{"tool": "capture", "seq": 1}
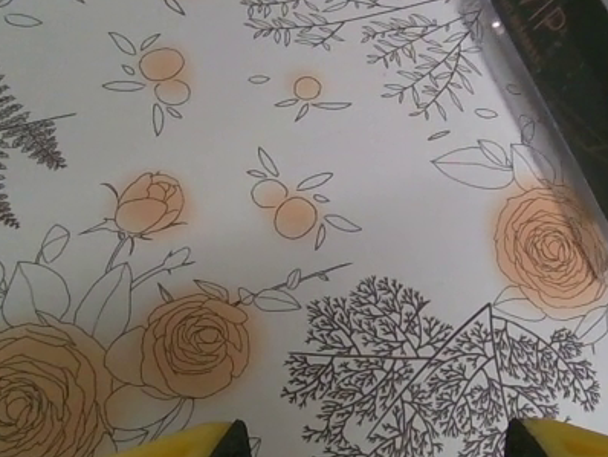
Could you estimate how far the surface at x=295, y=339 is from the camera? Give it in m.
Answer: 0.155
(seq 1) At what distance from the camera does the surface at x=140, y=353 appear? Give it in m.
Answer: 0.151
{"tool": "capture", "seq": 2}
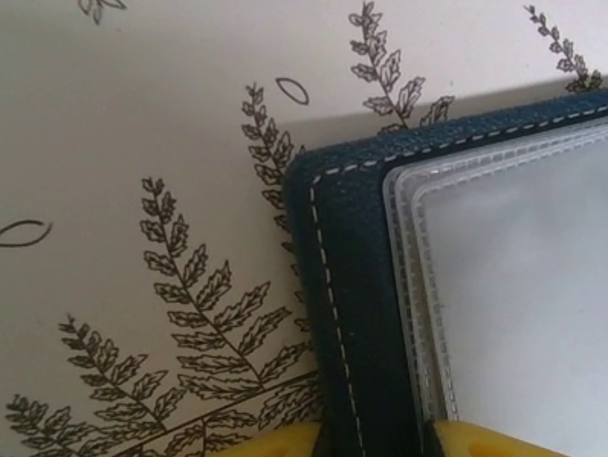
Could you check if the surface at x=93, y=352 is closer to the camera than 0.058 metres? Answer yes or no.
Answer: no
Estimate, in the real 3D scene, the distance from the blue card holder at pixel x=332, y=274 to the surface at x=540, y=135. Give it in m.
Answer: 0.039
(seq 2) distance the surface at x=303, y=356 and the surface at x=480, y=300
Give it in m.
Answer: 0.029
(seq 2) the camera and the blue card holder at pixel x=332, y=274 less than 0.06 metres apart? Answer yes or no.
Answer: no
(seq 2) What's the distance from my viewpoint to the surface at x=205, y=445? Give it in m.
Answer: 0.089
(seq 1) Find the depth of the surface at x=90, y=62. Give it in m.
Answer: 0.178
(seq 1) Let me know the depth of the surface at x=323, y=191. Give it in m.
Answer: 0.171
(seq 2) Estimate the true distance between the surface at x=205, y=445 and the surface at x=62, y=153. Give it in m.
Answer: 0.046
